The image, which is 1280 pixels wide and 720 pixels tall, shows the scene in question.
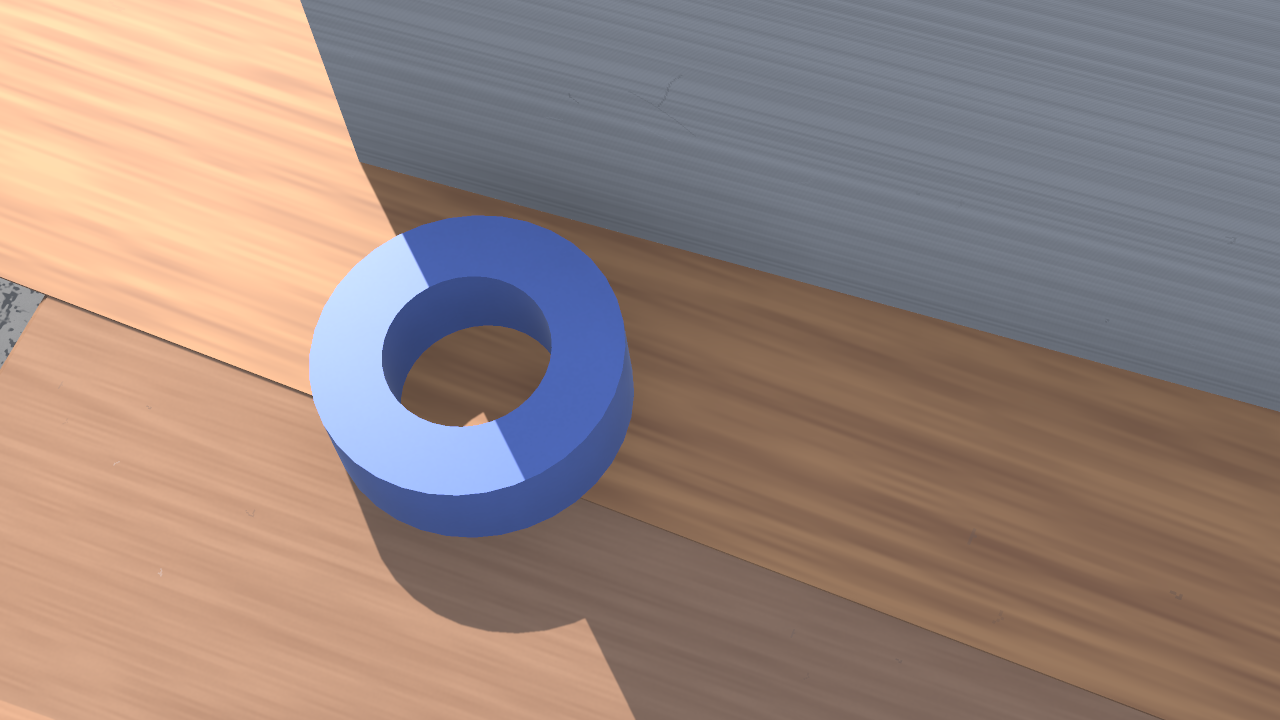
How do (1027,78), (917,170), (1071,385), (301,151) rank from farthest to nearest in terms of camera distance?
(301,151), (1071,385), (917,170), (1027,78)

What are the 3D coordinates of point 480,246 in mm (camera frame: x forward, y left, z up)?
(380, 31, 22)

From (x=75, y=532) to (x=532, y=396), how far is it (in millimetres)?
94

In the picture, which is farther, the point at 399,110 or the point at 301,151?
the point at 301,151

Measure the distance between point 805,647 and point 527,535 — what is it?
5.6 cm

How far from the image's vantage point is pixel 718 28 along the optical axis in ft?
1.082

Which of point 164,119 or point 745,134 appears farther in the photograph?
point 164,119

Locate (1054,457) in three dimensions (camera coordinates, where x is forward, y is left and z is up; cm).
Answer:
(37.0, -7.7, -1.8)

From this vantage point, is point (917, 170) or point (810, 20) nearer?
point (810, 20)

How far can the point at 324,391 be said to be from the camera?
1.207 feet

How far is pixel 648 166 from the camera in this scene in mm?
376

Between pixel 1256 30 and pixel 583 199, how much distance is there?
150mm

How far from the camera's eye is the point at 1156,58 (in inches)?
11.69

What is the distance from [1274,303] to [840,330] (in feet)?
0.275

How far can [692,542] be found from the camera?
0.369m

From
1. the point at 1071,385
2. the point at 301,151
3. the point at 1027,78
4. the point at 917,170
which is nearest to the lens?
the point at 1027,78

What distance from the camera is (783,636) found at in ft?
1.176

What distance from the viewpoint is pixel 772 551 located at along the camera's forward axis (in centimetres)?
36.6

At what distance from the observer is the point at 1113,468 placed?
368mm

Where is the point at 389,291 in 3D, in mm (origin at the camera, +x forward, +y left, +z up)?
(377, 48, 13)

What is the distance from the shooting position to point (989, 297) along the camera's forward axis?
0.373m

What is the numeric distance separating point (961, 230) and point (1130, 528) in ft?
0.207

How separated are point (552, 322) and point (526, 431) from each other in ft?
0.075
